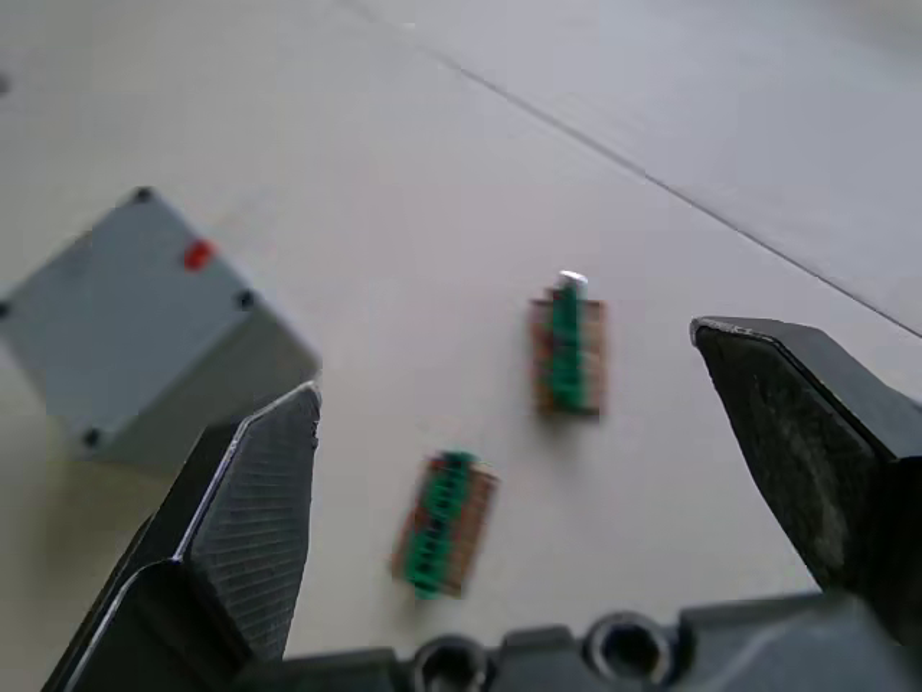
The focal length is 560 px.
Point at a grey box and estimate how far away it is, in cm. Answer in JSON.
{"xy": [146, 345], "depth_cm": 15.8}
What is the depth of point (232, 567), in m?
0.066
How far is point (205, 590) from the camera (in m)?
0.060
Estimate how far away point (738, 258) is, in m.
0.218
